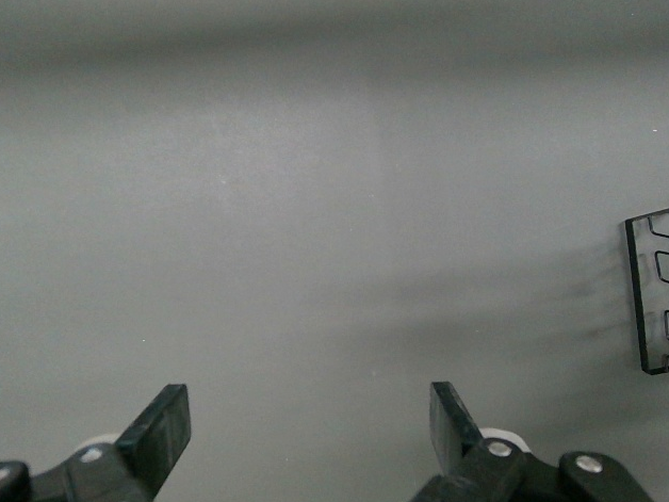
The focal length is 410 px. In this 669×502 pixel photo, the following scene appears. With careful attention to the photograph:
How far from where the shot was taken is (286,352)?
580 mm

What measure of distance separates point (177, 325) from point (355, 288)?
254 mm

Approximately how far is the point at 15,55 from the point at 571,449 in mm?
935

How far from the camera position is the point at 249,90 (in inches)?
21.14

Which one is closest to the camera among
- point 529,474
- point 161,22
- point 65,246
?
point 529,474

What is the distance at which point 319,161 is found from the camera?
1.799ft

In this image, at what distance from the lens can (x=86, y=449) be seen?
10.5 cm

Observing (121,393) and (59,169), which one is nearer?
(59,169)

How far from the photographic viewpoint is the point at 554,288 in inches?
22.45

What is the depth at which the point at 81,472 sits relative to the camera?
0.322ft

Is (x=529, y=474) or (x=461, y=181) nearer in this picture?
(x=529, y=474)

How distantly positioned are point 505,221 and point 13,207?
666 mm

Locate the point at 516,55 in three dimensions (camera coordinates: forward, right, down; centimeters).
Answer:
(53.2, 23.6, -25.3)

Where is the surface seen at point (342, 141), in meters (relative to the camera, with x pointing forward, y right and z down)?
(0.545, 0.011, -0.144)

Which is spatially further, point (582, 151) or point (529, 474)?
point (582, 151)

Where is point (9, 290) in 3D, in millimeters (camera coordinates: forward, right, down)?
(568, -450, 55)

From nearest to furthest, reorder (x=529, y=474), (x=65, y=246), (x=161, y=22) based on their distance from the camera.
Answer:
(x=529, y=474), (x=161, y=22), (x=65, y=246)

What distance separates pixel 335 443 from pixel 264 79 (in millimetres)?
515

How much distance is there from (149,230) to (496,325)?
49.7 cm

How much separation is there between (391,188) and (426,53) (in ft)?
0.582

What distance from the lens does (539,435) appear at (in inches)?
23.44

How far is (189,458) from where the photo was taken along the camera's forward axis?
59.9 centimetres

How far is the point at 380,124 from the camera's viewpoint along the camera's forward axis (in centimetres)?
54.3
